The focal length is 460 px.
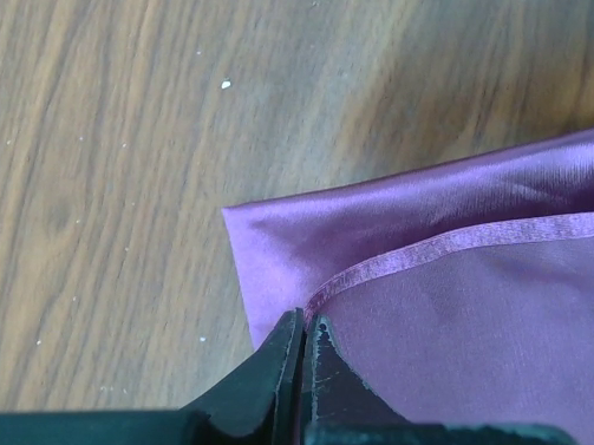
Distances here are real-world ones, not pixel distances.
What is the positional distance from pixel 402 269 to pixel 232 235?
2.83 inches

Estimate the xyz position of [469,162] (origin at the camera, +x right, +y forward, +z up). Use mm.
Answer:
(65, 169, 22)

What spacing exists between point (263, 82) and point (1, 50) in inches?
5.04

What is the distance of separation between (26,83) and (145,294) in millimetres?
115

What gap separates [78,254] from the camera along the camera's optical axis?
8.38 inches

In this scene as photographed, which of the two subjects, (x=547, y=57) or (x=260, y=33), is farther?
(x=260, y=33)

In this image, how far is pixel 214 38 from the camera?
0.211 m

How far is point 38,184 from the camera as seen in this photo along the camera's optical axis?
0.220m

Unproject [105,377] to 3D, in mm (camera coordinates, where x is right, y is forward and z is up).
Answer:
(-84, 205, -68)

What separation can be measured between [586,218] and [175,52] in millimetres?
183

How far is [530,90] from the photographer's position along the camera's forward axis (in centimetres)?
18.3

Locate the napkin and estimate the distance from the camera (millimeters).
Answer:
(502, 316), 165 millimeters

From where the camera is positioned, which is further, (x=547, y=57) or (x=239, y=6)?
(x=239, y=6)

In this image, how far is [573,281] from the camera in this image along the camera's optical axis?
160 millimetres

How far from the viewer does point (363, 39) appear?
0.198 m

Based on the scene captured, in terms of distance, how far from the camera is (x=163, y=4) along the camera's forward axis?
0.217 m

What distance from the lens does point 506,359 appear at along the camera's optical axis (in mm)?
165

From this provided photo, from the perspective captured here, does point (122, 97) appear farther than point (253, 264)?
Yes
